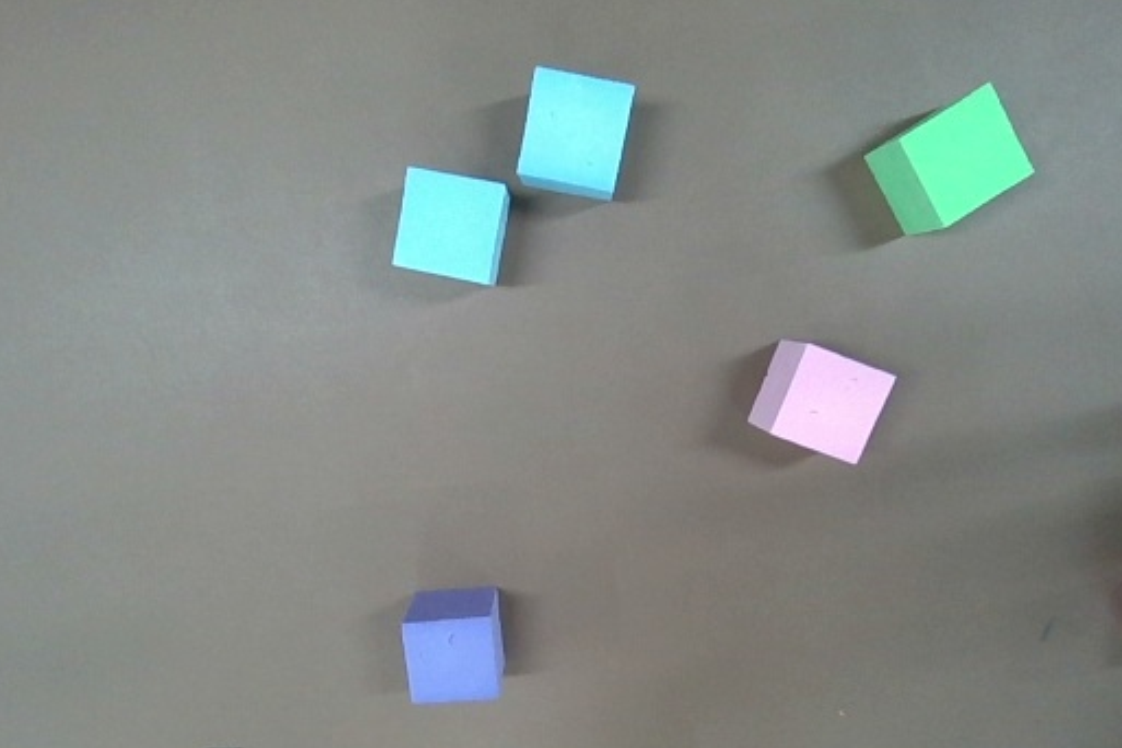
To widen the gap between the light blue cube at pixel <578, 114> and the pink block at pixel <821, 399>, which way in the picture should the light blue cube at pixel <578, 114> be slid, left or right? Left.
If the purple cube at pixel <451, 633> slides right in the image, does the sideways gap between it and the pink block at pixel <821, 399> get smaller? Yes.
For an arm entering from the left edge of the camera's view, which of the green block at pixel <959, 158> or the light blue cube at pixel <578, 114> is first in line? The light blue cube.
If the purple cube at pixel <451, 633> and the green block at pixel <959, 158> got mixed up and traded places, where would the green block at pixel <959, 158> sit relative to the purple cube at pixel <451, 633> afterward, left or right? Left.
